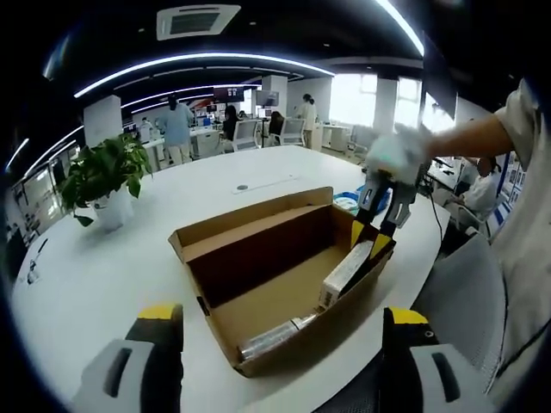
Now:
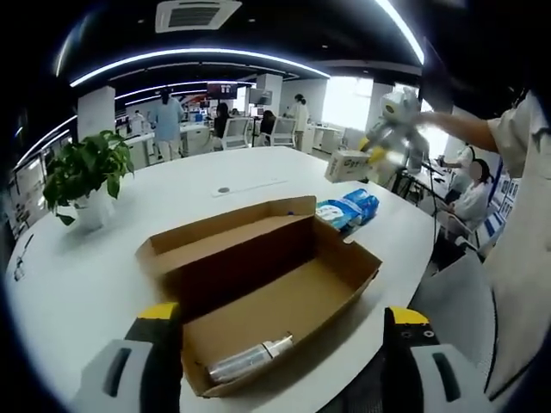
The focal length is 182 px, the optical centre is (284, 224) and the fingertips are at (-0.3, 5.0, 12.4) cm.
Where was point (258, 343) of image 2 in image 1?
[287, 320]
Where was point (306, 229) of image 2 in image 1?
[325, 216]
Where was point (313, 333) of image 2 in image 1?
[338, 309]
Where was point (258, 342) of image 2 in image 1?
[287, 318]
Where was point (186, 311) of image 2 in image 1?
[211, 298]
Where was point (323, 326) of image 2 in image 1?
[347, 304]
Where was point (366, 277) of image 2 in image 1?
[382, 257]
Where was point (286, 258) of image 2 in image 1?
[307, 245]
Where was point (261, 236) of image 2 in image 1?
[283, 223]
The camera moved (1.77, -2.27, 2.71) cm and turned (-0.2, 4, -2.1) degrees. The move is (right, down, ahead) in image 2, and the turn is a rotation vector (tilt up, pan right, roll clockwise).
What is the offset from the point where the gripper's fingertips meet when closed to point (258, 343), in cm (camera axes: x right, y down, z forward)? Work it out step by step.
Same point in image 1: (287, 320)
Lens distortion: too large to triangulate
Depth: about 21.2 cm
Right of the camera: about -3.6 cm
Down from the camera: about 16.6 cm
Offset = (right, down, depth) - fingertips = (-3.6, 16.6, 21.2) - (-0.3, 5.0, 12.4) = (-3.3, 11.6, 8.8) cm
Is that point where the fingertips would close? no
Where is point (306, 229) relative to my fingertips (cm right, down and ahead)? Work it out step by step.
Same point in image 1: (325, 216)
Lens distortion: small
Without the rotation = (325, 216) rotated by (0.2, -4, 2.1) degrees = (312, 217)
Shift in y = 217 - 229 = -12 px
Pixels from centre = 217 - 224 = -7 px
Depth = (focal length * move down - pixels from centre * move ahead) / shift = (182 * (-2.27) - (-7) * 2.71) / (-12) = (-413.14 - (-18.97)) / (-12) = -394.17 / (-12) = 32.8 cm
Right of the camera = (x - centre x) * depth / focal length = (306 - 284) * 32.8 / 182 = 4.0 cm
Down from the camera = (y - centre y) * depth / focal length = (229 - 224) * 32.8 / 182 = 0.9 cm
Offset = (right, down, depth) - fingertips = (4.0, 0.9, 32.8) - (-0.3, 5.0, 12.4) = (4.3, -4.1, 20.4) cm
Is that point where the fingertips would close? no
